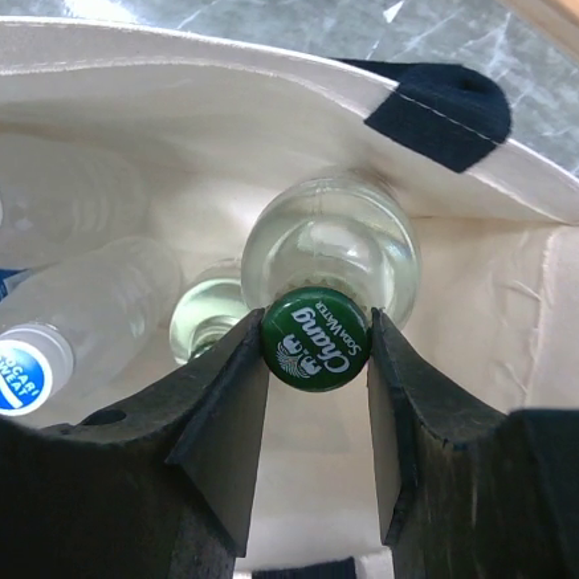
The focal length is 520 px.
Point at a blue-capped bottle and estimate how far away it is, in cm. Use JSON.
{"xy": [12, 202], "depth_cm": 21.3}
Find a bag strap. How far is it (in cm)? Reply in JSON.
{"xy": [445, 111], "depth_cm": 15.0}
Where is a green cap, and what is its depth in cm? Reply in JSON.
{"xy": [327, 323], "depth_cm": 13.3}
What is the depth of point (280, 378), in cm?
9.4
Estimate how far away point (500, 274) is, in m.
0.221
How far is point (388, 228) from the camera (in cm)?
17.5
